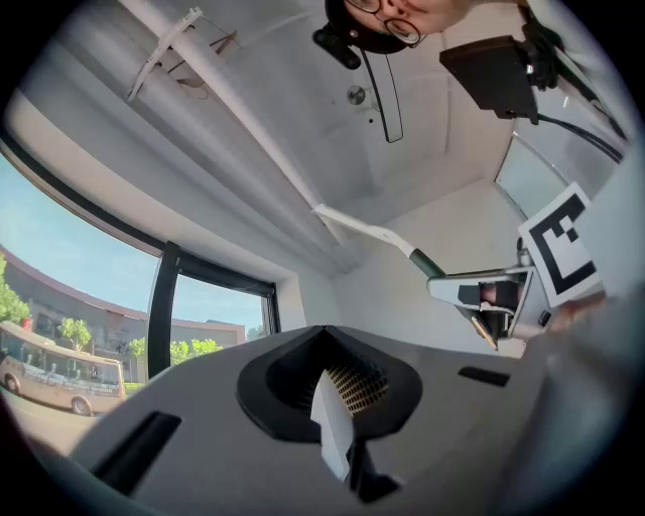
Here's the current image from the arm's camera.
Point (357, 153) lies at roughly 4.4 feet from the camera.
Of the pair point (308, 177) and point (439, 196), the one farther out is point (439, 196).
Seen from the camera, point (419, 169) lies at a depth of 5.2 feet.
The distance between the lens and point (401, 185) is 5.7 feet.
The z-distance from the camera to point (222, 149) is 1.7 feet.
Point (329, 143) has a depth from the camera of 3.9 feet.
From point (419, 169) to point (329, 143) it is 4.0 feet.
